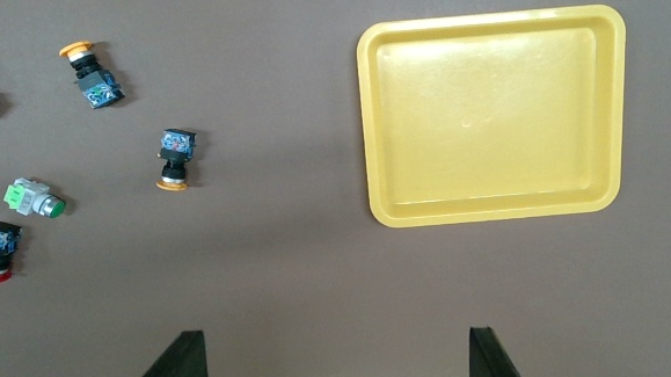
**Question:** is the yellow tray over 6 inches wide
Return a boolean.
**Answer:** true

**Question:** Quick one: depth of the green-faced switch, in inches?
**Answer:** 23.3 inches

